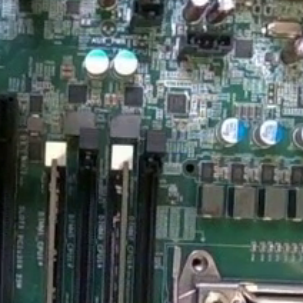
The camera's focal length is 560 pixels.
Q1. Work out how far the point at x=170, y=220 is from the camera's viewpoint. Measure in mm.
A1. 192mm

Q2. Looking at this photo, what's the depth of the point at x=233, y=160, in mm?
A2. 197mm

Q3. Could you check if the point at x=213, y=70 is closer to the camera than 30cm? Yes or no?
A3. yes

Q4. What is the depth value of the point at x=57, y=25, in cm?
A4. 19.3cm

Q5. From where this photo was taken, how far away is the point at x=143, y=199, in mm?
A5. 189mm

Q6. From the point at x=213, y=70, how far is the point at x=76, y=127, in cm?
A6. 5.0cm

